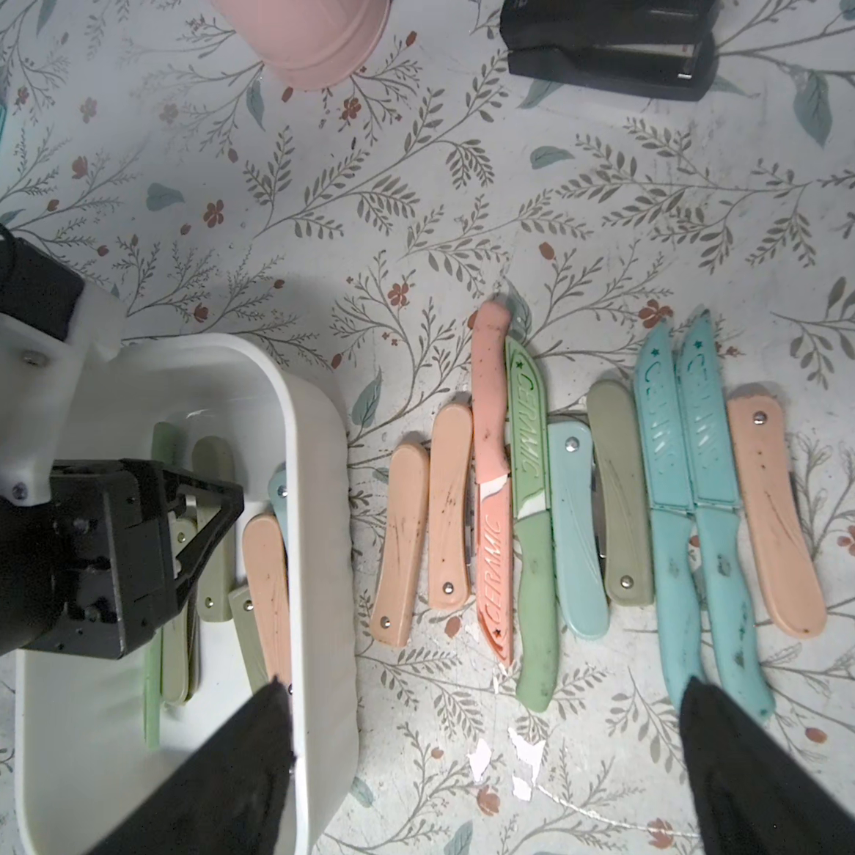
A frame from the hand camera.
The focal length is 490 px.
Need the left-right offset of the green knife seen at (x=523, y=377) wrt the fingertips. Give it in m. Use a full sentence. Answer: The lateral offset of the green knife seen at (x=523, y=377) from the gripper fingertips is 0.013 meters to the right.
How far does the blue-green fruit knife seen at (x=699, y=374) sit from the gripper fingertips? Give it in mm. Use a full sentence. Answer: The gap from the gripper tips to the blue-green fruit knife seen at (x=699, y=374) is around 182 millimeters.
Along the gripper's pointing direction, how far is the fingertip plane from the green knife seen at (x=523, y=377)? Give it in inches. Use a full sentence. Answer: To be level with the green knife seen at (x=523, y=377), the gripper must still advance 6.9 inches.
